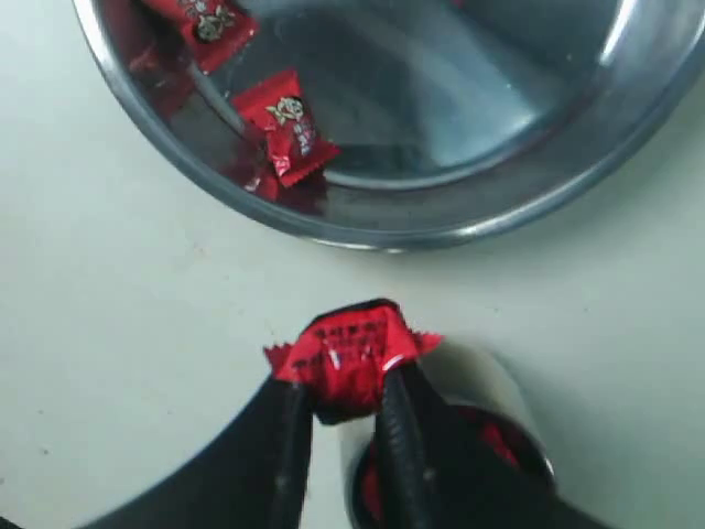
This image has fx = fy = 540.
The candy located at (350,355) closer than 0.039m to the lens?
No.
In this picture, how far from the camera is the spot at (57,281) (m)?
About 0.242m.
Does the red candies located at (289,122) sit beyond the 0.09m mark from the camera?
Yes.
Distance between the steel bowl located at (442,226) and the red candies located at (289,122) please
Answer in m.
About 0.073m.
